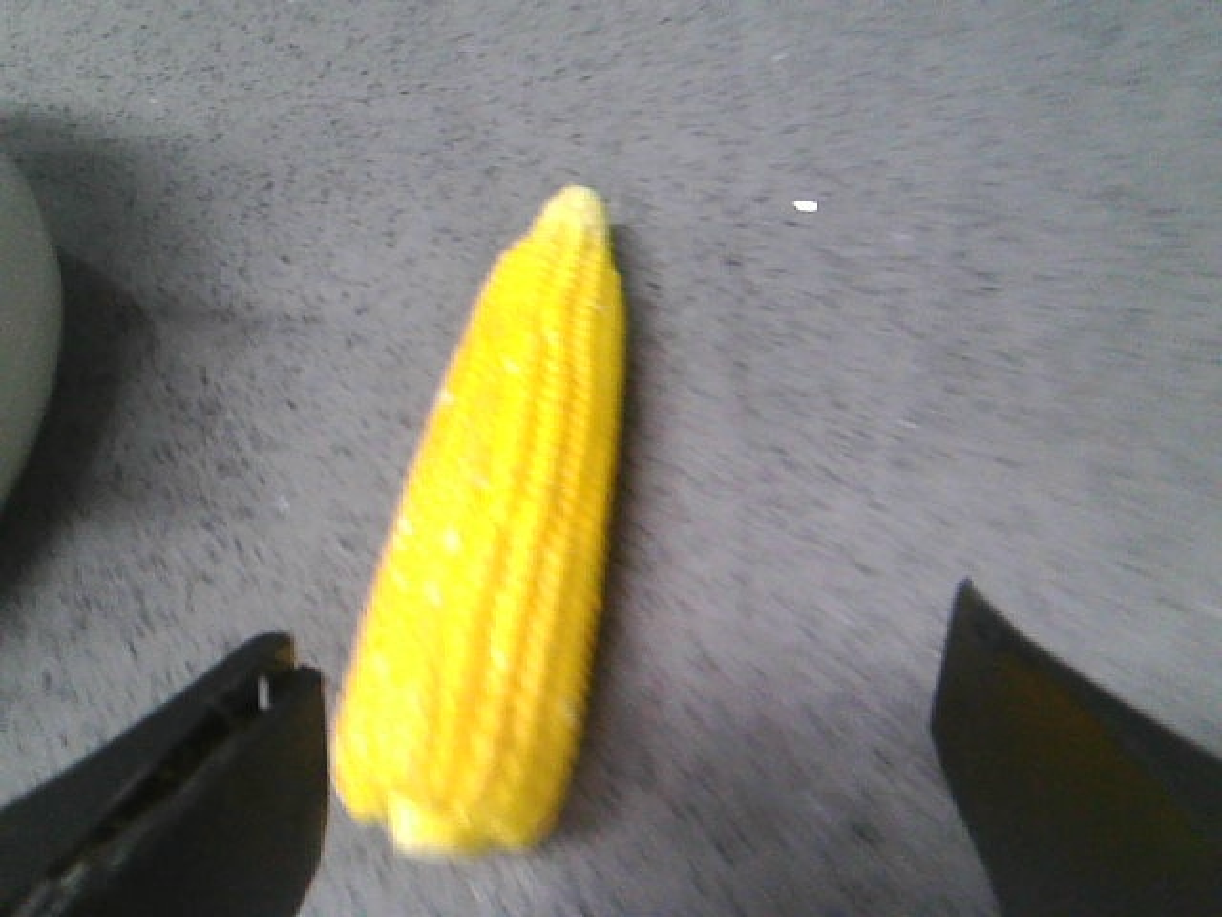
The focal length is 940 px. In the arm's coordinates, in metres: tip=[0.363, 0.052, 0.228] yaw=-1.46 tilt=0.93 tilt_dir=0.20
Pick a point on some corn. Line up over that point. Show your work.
Corn: at (461, 715)
Going straight down, the gripper lands at: (694, 853)
Gap right in the picture ~ -0.042 m
Gap up in the picture ~ 0.020 m
Picture right, in the arm's axes = (cos(yaw), sin(yaw)) = (cos(-1.46), sin(-1.46)) = (0.111, -0.994)
Picture up, in the arm's axes = (-sin(yaw), cos(yaw)) = (0.994, 0.111)
Move = gap right * picture right + gap up * picture up = -0.042 * (0.111, -0.994) + 0.020 * (0.994, 0.111) = (0.015, 0.044) m
Target = tip + move = (0.363, 0.052) + (0.015, 0.044) = (0.378, 0.096) m
Distance to move = sqrt(0.015**2 + 0.044**2) = 0.046 m
Lined up before the move (within 0.02 m)? 0.046 >= 0.02, so no
